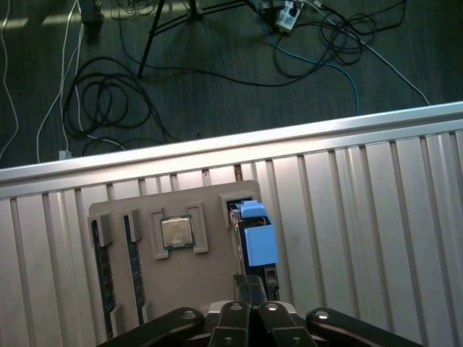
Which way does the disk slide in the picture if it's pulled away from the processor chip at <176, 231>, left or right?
right
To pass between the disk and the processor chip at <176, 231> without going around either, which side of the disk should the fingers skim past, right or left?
left
